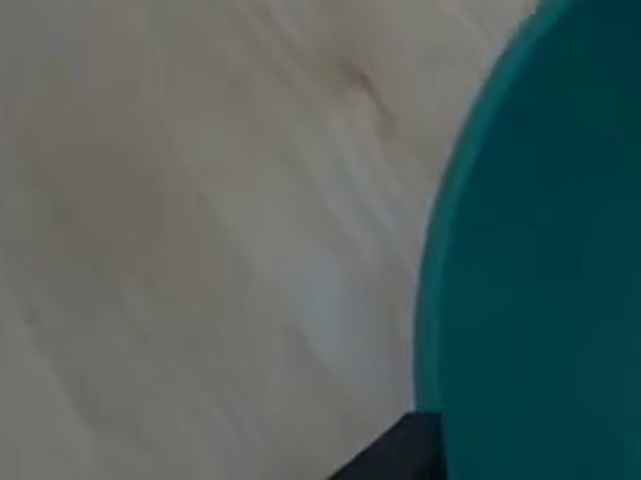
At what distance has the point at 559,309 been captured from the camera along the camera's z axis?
0.438 ft

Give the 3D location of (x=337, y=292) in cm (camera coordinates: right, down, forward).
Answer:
(0.4, 1.1, 18.8)

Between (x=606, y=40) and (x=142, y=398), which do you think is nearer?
(x=606, y=40)

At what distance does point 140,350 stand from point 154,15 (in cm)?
7.3

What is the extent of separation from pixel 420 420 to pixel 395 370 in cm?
8.2

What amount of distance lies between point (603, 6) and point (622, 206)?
3.3 centimetres

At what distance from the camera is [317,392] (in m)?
0.184

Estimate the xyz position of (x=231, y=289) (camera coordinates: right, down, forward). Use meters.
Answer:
(-0.017, 0.010, 0.191)

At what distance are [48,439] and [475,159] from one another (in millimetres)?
115

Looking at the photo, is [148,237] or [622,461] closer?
[622,461]

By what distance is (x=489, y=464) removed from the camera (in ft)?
0.391

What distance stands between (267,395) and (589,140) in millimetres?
87

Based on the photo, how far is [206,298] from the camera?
192mm

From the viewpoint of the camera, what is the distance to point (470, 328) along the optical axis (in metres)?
0.121

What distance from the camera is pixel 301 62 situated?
0.200 meters

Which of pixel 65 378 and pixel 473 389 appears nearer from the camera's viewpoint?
pixel 473 389

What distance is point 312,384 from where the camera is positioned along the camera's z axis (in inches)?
7.25

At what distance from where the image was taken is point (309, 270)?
0.190 m

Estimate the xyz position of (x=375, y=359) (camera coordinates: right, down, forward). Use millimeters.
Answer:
(12, 24, 183)

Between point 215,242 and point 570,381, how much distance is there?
0.087 meters

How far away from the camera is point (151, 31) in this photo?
0.207 m
